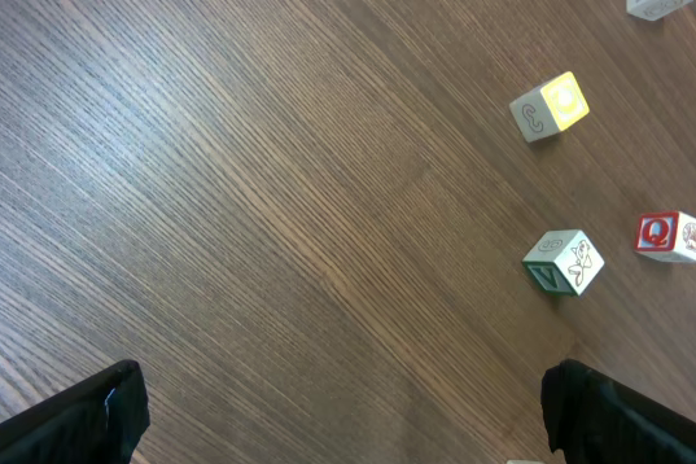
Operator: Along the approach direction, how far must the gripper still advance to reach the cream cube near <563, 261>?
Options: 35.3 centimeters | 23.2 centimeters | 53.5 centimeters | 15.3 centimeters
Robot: 15.3 centimeters
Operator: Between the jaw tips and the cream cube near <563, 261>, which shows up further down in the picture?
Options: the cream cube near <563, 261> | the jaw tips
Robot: the jaw tips
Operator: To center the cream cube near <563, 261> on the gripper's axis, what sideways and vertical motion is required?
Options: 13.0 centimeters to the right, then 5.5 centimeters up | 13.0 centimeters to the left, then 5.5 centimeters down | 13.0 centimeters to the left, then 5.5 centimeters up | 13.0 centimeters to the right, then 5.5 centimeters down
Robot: 13.0 centimeters to the right, then 5.5 centimeters down
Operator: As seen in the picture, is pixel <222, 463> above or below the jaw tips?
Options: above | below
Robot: below
